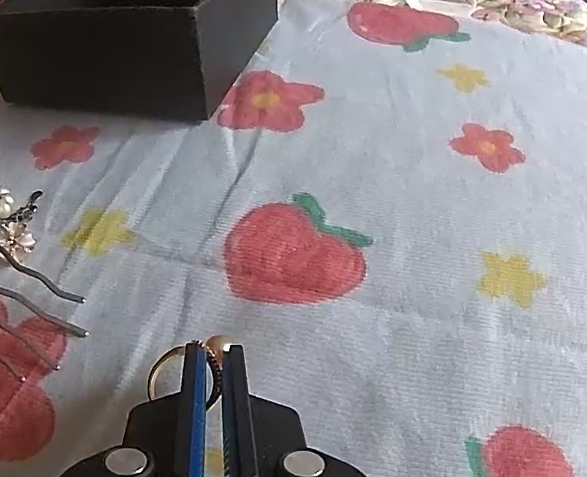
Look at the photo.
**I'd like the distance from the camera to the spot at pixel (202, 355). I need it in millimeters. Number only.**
114

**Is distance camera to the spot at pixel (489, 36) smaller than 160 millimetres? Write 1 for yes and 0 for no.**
0

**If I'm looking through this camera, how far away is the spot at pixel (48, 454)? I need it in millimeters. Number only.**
120

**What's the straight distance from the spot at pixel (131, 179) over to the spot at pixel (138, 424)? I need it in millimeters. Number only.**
133

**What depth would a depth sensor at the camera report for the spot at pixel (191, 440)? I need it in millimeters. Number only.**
84

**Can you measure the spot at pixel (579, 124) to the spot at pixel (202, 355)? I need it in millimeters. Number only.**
232

